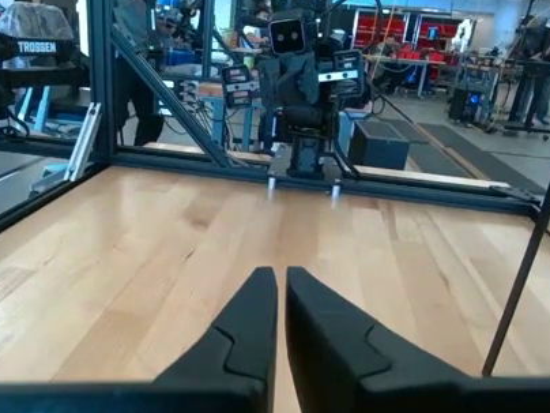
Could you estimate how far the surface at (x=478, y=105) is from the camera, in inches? 184.2 inches.
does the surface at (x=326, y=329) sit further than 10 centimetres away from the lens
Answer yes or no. No.
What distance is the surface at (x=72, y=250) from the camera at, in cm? 48.2 centimetres.
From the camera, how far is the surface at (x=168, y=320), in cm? 38.2 centimetres.
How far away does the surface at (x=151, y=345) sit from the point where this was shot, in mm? 351 millimetres.
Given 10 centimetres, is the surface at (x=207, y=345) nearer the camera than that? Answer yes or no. Yes.
